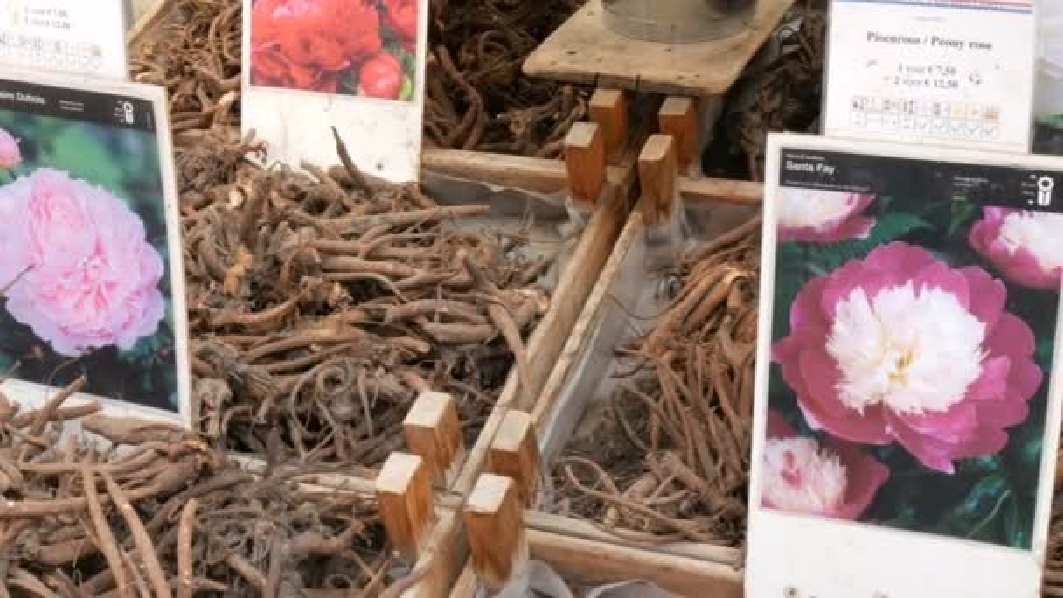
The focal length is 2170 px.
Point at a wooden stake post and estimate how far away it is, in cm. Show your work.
Location: (495, 530)
Edges: (492, 474), (500, 588)
Size in the image = sqrt((500 - 492)^2 + (588 - 474)^2) = 114 px
Physical size: about 7.5 cm
Distance from the camera = focal length * physical size / size in the image = 2170 * 7.5 / 114 = 142.8 cm
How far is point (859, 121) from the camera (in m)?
1.280
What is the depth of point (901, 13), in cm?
125.3
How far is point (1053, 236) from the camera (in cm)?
126.9
